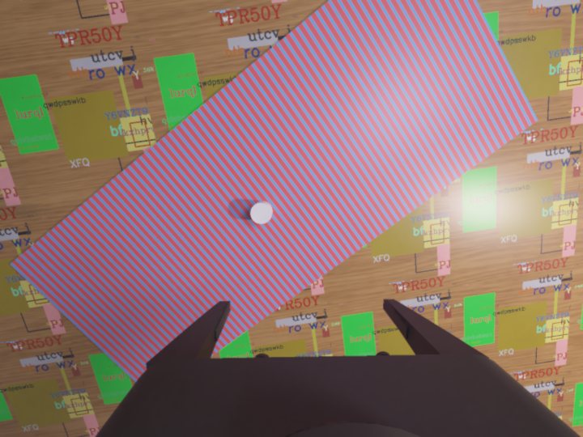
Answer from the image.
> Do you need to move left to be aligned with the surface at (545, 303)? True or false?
false
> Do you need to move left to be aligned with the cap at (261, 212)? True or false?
true
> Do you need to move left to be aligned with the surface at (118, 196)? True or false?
true
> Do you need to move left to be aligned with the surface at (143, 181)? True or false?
true
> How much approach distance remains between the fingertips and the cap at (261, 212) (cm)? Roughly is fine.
roughly 15cm
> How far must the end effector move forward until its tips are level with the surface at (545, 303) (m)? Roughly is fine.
roughly 0.18m
